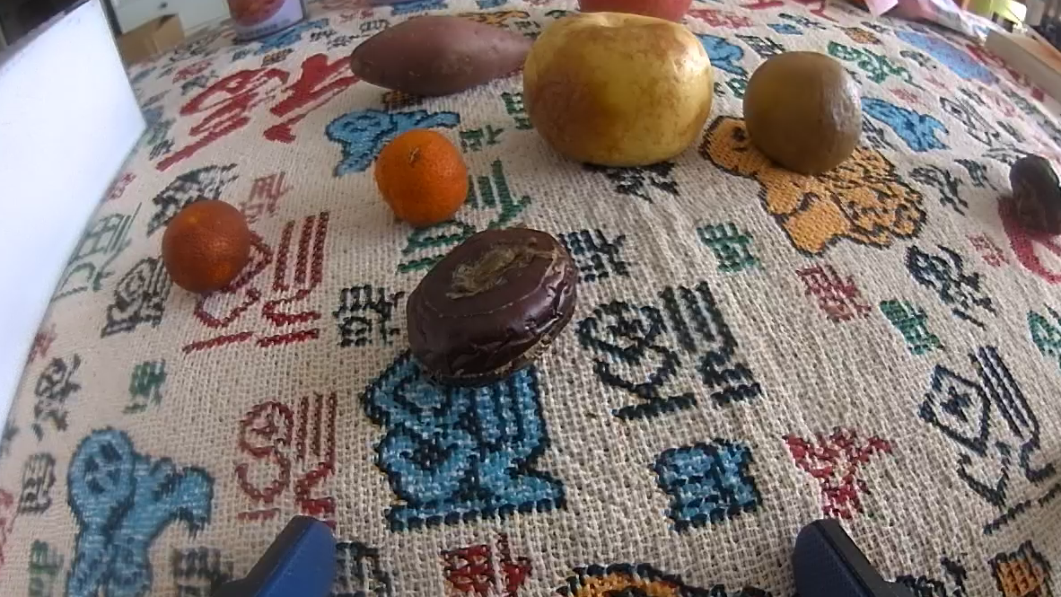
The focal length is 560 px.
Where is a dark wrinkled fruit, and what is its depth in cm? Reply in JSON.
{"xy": [499, 297], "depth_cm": 11.9}
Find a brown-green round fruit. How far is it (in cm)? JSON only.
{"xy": [802, 102], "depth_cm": 16.7}
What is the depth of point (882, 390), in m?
0.130
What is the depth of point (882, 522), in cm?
10.9
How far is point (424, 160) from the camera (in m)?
0.151
